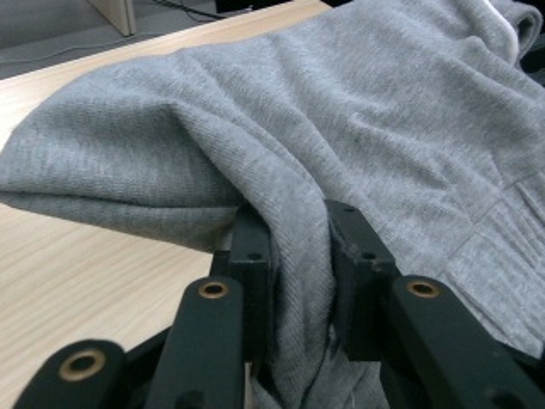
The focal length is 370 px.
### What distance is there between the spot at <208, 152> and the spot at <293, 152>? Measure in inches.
1.2 in

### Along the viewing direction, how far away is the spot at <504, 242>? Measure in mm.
126 mm

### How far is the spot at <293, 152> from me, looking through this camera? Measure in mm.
113 mm

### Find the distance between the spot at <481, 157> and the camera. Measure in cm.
14.3 cm

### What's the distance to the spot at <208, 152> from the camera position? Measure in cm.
9.3 cm

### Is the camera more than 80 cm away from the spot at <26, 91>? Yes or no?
no

